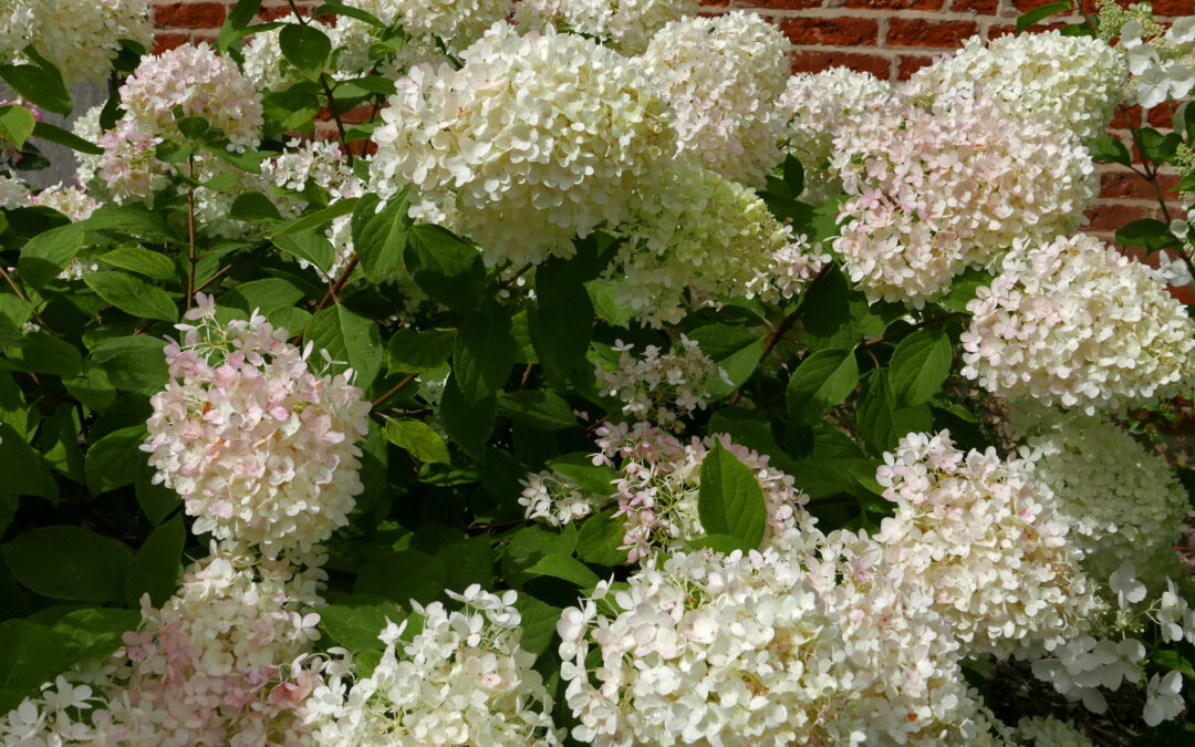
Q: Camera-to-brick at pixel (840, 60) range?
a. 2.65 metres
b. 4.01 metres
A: a. 2.65 metres
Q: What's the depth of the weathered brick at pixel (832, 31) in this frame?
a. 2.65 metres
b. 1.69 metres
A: a. 2.65 metres
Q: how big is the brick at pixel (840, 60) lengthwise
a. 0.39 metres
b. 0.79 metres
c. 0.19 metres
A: c. 0.19 metres
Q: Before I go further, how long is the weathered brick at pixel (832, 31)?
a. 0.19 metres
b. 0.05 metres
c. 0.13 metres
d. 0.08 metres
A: a. 0.19 metres
